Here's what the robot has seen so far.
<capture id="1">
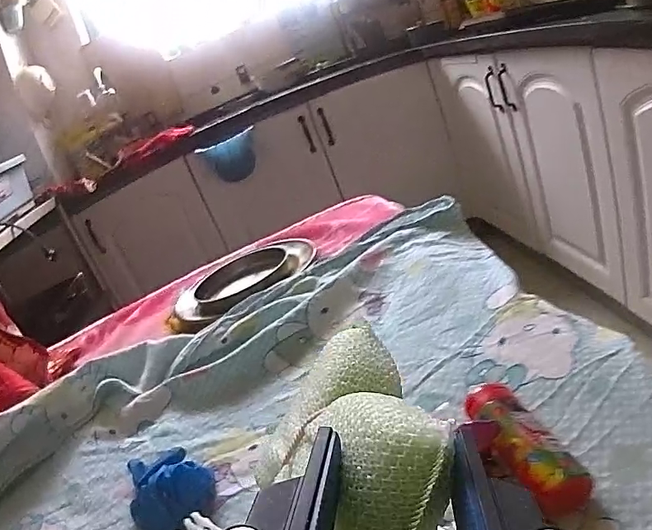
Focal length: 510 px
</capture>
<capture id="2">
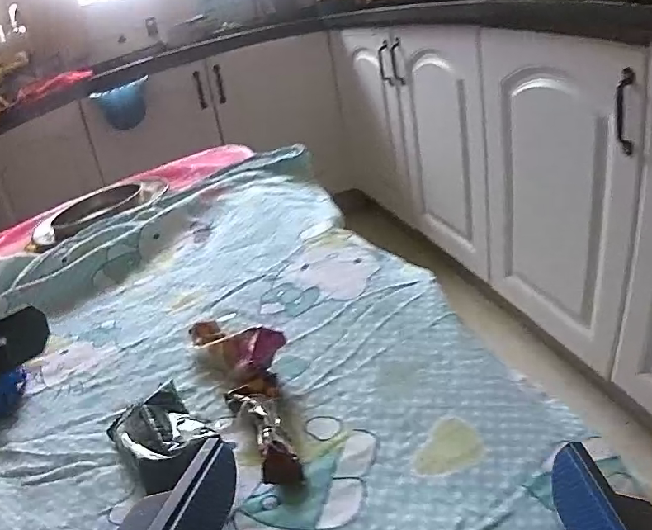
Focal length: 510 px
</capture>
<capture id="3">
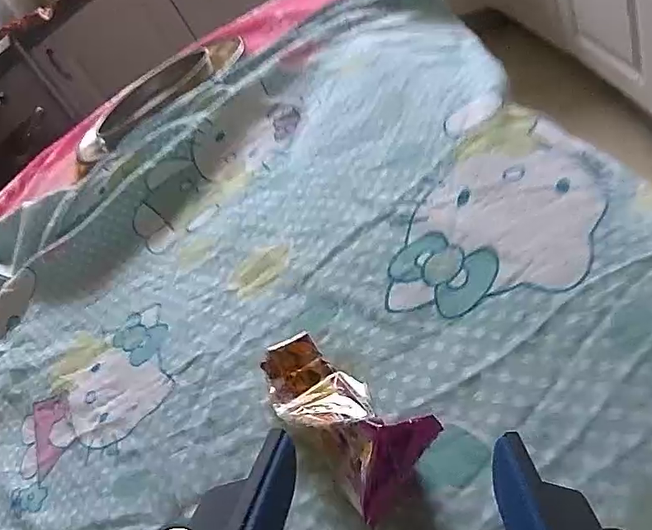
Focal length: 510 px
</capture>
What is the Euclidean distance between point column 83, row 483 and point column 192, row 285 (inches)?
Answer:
4.4 inches.
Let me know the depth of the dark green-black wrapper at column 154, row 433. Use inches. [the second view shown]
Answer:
9.2 inches.
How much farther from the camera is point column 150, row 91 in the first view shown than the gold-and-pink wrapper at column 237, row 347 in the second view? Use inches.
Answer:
65.8 inches.
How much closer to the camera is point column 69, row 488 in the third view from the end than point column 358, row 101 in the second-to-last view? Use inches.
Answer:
45.6 inches.
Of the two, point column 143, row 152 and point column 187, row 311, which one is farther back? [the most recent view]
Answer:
Point column 143, row 152.
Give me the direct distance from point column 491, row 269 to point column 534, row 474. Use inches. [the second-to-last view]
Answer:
38.3 inches.
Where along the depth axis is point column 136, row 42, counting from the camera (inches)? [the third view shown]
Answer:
51.6 inches.
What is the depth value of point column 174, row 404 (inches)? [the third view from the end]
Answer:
17.5 inches.
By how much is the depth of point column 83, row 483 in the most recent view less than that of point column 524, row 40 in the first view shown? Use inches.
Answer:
30.5 inches.
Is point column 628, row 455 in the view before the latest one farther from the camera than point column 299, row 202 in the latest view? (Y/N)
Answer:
Y.
